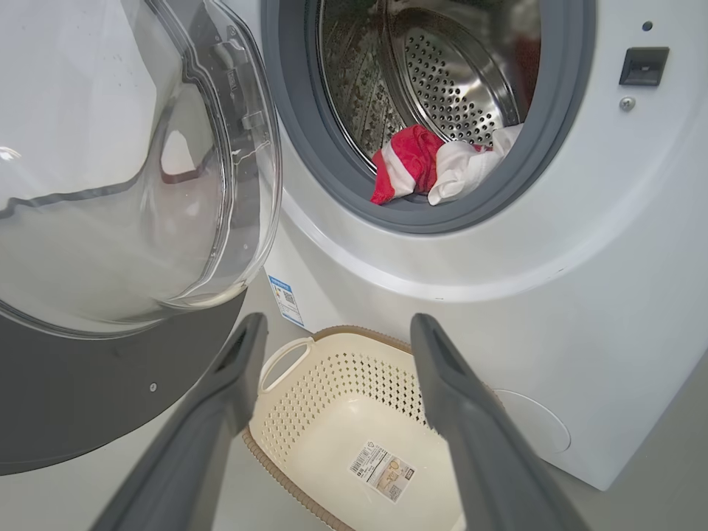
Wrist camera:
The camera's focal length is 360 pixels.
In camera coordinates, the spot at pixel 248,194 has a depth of 32.7 cm.
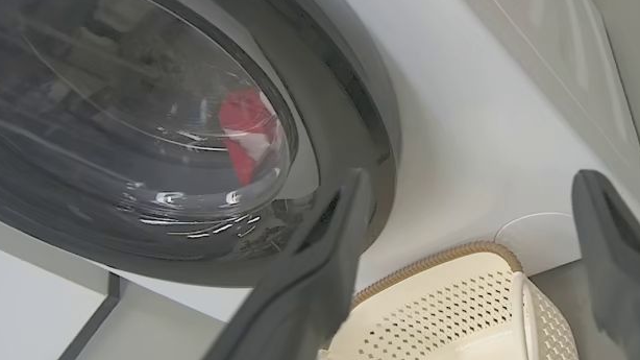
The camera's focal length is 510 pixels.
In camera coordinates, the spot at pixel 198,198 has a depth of 62.6 cm.
